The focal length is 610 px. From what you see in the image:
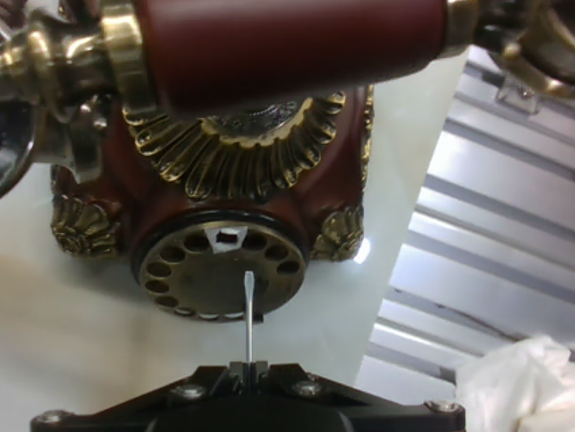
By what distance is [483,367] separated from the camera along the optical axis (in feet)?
1.410

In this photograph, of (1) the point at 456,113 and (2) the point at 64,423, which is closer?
(2) the point at 64,423

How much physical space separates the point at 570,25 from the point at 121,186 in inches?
8.56

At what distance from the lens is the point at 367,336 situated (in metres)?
0.412

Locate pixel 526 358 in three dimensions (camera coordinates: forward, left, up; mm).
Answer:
(431, -164, -97)

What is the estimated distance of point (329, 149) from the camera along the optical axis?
31.4cm

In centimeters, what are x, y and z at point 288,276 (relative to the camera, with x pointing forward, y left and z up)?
(30.4, -0.1, -3.0)

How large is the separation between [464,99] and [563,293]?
154mm

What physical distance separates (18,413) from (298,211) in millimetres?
218

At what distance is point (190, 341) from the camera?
387 millimetres

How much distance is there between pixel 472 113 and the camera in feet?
1.354

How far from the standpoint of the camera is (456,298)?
0.423 meters

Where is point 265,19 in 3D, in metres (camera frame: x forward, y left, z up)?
(0.124, 0.004, 0.040)

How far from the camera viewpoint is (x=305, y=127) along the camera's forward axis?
274 millimetres

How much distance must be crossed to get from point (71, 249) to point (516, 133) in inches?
11.68

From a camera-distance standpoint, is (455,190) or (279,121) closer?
(279,121)

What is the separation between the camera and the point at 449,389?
42.8 centimetres

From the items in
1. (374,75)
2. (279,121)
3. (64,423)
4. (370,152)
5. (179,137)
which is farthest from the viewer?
(370,152)

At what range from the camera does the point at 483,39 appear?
0.470 feet

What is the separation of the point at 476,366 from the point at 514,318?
1.66 inches

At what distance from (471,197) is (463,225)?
0.065 ft

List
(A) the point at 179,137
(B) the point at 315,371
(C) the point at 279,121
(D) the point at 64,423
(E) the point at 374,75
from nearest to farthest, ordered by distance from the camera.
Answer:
(D) the point at 64,423 → (E) the point at 374,75 → (C) the point at 279,121 → (A) the point at 179,137 → (B) the point at 315,371

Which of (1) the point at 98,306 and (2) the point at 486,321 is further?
(2) the point at 486,321
